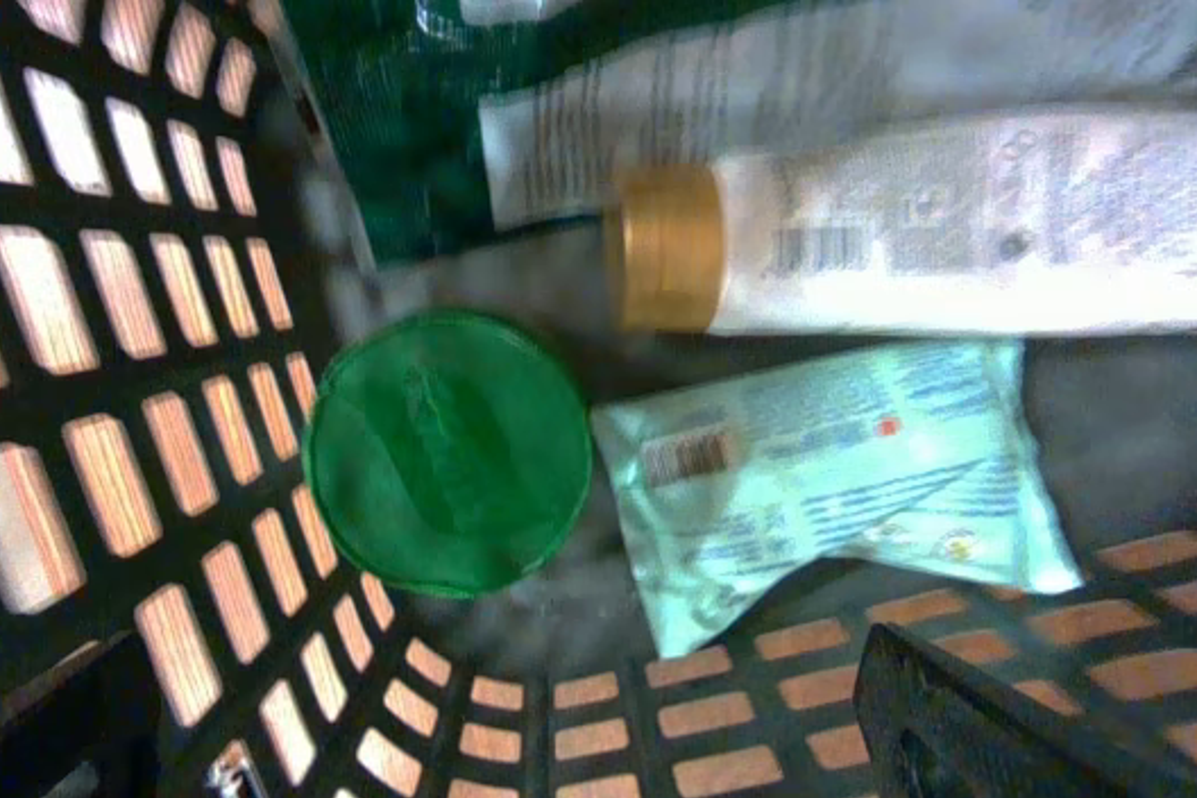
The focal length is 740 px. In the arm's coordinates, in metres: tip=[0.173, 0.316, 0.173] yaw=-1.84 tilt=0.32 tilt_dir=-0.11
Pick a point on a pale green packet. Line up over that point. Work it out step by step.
Pale green packet: at (851, 454)
Spot straight below the gripper: (525, 512)
Error right in the picture ≈ 0.094 m
Error up in the picture ≈ 0.005 m
Picture right, in the arm's axes = (cos(yaw), sin(yaw)) = (cos(-1.84), sin(-1.84)) = (-0.266, -0.964)
Picture up, in the arm's axes = (-sin(yaw), cos(yaw)) = (0.964, -0.266)
Move = error right * picture right + error up * picture up = 0.094 * (-0.266, -0.964) + 0.005 * (0.964, -0.266) = (-0.020, -0.092) m
Target = tip + move = (0.173, 0.316) + (-0.020, -0.092) = (0.153, 0.224) m
Distance to move = sqrt((-0.020)^2 + (-0.092)^2) = 0.094 m
Lined up to begin with (within 0.02 m)? 0.094 >= 0.02, so no
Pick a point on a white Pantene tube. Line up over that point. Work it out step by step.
White Pantene tube: at (1037, 223)
Spot straight below the gripper: (525, 512)
Error right in the picture ≈ 0.139 m
Error up in the picture ≈ 0.072 m
Picture right, in the arm's axes = (cos(yaw), sin(yaw)) = (cos(-1.84), sin(-1.84)) = (-0.266, -0.964)
Picture up, in the arm's axes = (-sin(yaw), cos(yaw)) = (0.964, -0.266)
Move = error right * picture right + error up * picture up = 0.139 * (-0.266, -0.964) + 0.072 * (0.964, -0.266) = (0.032, -0.153) m
Target = tip + move = (0.173, 0.316) + (0.032, -0.153) = (0.205, 0.163) m
Distance to move = sqrt(0.032^2 + (-0.153)^2) = 0.156 m
Lined up to begin with (within 0.02 m)? 0.156 >= 0.02, so no
